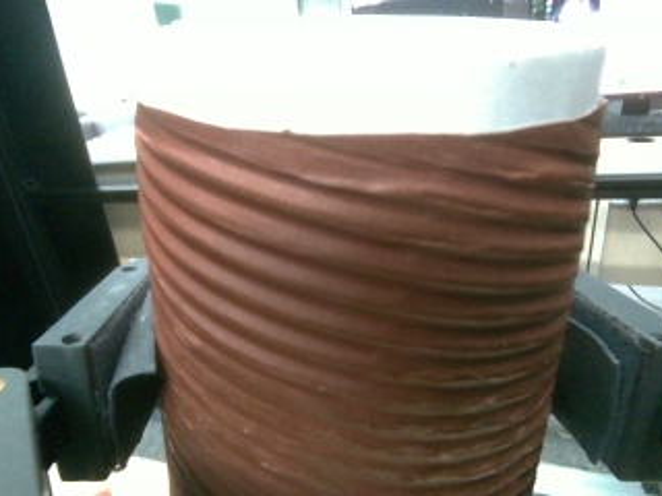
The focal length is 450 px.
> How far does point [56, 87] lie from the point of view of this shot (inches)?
That's 44.8 in.
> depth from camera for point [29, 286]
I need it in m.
1.324 m.
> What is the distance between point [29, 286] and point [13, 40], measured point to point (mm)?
The distance is about 702 mm.
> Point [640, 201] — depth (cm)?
Its depth is about 127.9 cm.
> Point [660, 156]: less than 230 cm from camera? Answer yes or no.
Yes
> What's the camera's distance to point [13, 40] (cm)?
I'd estimate 108.6 cm.
